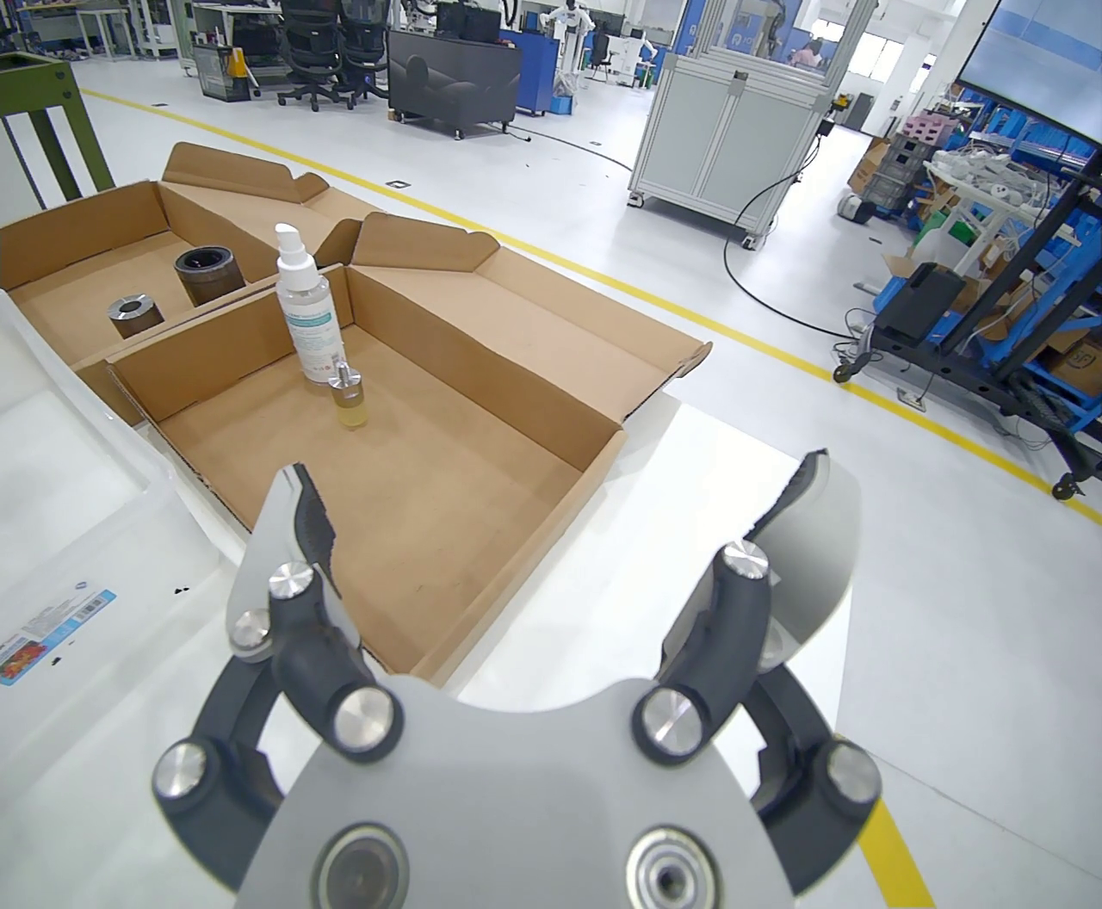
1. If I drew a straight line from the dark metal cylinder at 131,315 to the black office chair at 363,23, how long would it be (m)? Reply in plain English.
Straight line: 4.822 m.
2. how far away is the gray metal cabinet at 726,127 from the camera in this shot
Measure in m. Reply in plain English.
Maybe 2.371 m.
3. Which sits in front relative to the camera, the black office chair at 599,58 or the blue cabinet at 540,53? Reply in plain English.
Going with the blue cabinet.
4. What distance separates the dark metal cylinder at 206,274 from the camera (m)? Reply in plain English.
0.364 m from the camera.
